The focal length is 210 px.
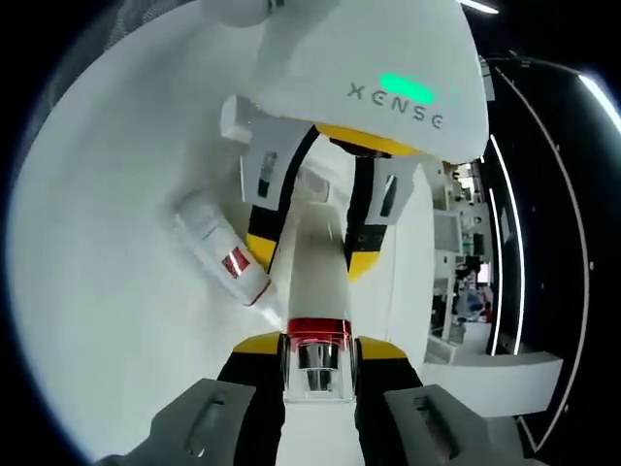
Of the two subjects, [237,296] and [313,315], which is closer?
[313,315]

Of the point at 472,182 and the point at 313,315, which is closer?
the point at 313,315

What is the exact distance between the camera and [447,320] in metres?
2.074

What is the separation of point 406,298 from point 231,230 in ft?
1.646

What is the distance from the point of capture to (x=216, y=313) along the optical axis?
0.458ft

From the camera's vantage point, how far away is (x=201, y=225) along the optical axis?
116 mm

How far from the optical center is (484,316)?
404.5cm

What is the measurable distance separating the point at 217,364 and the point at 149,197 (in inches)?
5.51

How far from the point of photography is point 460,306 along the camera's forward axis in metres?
2.602

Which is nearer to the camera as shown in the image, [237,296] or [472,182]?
[237,296]

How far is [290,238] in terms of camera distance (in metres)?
0.206

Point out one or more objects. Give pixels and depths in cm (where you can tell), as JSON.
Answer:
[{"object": "tube", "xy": [220, 248], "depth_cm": 12.3}, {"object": "bottle", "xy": [318, 272], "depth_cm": 12.6}, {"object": "desk", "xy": [107, 252]}]

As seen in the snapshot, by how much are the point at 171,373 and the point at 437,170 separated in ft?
9.692

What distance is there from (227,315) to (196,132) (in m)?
0.154

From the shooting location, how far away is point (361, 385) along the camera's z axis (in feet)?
0.212

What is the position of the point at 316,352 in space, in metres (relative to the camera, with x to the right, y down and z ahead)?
(-0.003, 0.058, 0.097)

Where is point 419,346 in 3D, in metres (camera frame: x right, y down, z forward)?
(0.392, 0.421, 0.691)

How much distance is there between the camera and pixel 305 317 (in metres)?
0.108
